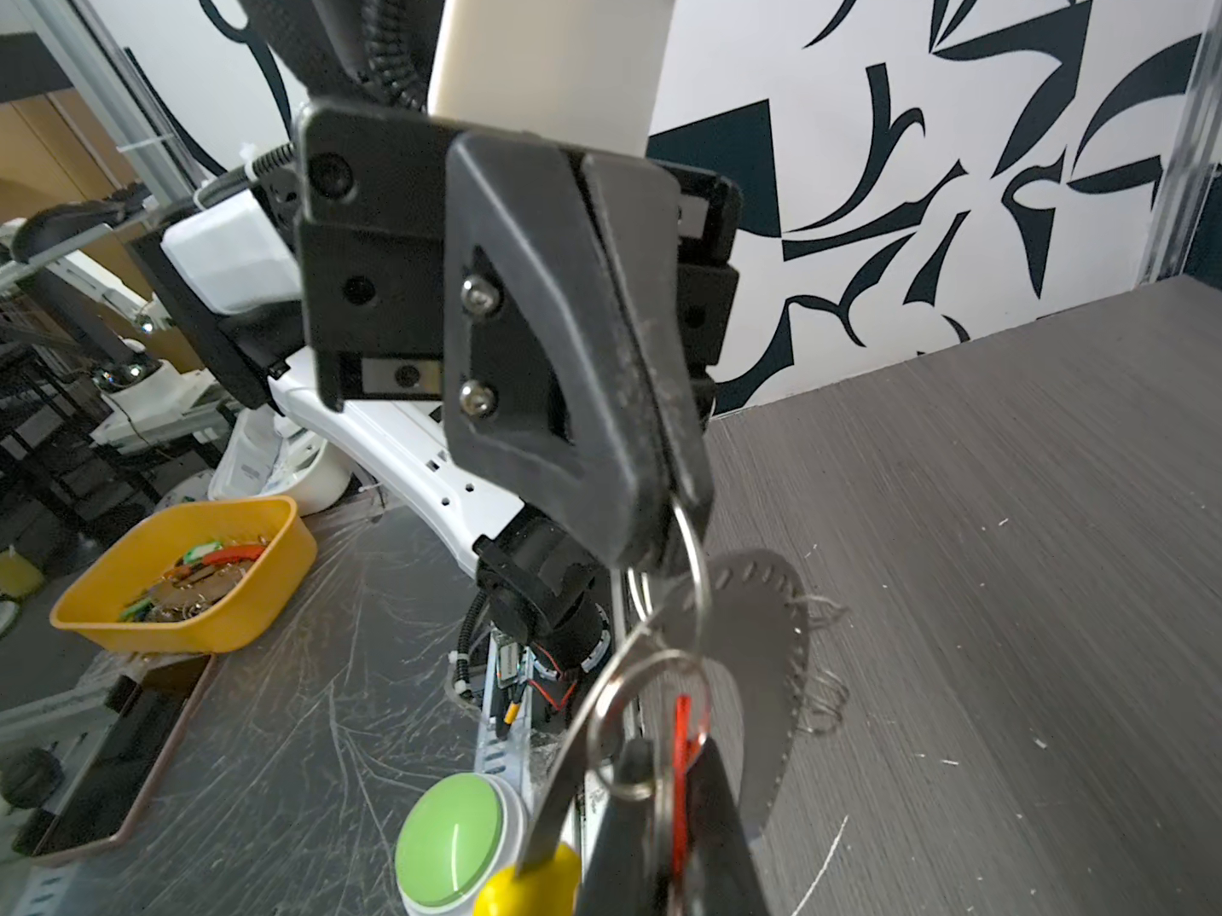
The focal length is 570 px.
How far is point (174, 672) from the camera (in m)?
0.577
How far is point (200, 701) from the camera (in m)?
0.552
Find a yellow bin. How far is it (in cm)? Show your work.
Pixel: (110, 587)
Edges: (70, 587), (307, 569)
Span in pixels = sqrt((307 - 70)^2 + (587 - 569)^2) = 238 px
Physical span ≈ 25.5 cm
Depth = focal length * physical span / span in pixels = 570 * 25.5 / 238 = 61.1 cm
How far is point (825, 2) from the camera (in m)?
0.530
